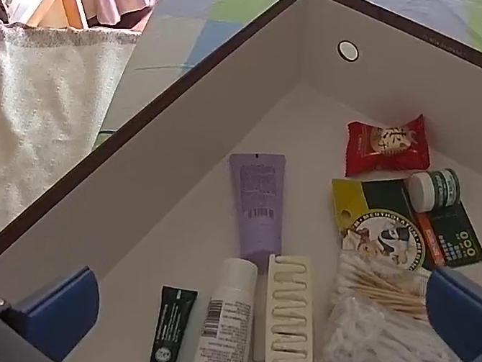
Question: If fog creeps into the image from the bottom edge, which of the red snack packet at pixel [387, 144] or the white tube at pixel [223, 335] is swallowed first?
Answer: the white tube

Question: If the image were rotated by 180 degrees, would the red snack packet at pixel [387, 144] lie to the right or left of the white tube at pixel [223, 335]?
Answer: left

Question: Turn the picture upside down. Is the dark green tube at pixel [170, 335] now to the left or right of the red snack packet at pixel [387, 144]?
Answer: right

Question: Told to pick the object farther left in the photo, which should the robot choose: the purple tube at pixel [258, 198] or the dark green tube at pixel [170, 335]?
Answer: the dark green tube

Question: Treating the image as a 2D array with row 0 at the bottom, is the purple tube at pixel [258, 198] in a lower-numbered row than the dark green tube at pixel [170, 335]?
Answer: no

